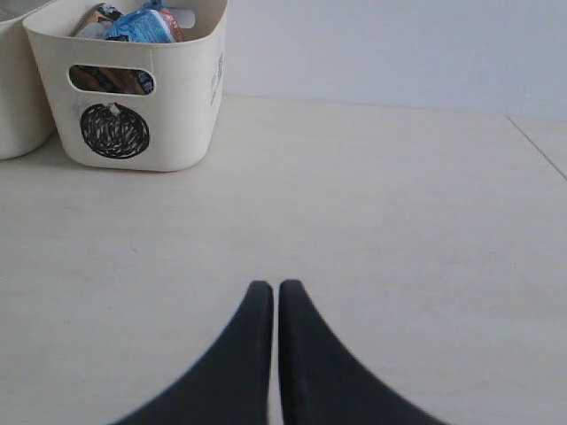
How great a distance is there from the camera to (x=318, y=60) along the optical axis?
24.66 inches

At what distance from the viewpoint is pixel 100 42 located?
0.38 m

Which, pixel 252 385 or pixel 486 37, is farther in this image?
pixel 486 37

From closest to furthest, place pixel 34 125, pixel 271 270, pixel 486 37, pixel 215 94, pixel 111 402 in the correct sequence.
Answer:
pixel 111 402 < pixel 271 270 < pixel 34 125 < pixel 215 94 < pixel 486 37

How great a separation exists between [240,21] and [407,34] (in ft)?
0.75

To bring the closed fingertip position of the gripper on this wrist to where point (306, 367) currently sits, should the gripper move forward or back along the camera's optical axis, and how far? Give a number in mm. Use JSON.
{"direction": "back", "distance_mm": 44}

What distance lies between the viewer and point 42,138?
0.50 m

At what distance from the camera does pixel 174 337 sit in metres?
0.31

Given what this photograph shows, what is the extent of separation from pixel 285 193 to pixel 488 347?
23.3 cm

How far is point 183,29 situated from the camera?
1.972 ft

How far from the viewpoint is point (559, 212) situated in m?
0.47

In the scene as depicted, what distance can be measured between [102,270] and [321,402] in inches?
13.04

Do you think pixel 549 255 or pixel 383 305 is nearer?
pixel 383 305

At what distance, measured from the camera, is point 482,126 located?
24.93 inches

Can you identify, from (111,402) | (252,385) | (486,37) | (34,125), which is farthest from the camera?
(486,37)

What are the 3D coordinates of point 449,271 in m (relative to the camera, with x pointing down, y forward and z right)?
(0.067, 0.384, 0.147)

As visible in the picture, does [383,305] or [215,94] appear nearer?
[383,305]

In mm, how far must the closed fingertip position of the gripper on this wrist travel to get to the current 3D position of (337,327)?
221

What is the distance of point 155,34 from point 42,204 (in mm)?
221

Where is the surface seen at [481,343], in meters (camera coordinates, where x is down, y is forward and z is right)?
(0.110, 0.324, 0.147)

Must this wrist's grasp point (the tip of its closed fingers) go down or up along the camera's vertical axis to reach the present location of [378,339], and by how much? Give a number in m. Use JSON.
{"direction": "down", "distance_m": 0.074}

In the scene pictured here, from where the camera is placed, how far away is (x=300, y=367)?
76 millimetres

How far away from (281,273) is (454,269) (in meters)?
0.15

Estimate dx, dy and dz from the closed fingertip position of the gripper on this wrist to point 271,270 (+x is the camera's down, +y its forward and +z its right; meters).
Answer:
(0.032, 0.249, -0.008)

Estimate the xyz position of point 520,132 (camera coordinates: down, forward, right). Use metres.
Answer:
(-0.089, 0.627, 0.339)

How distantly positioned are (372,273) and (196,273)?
0.15 metres

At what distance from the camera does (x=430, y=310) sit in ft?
1.14
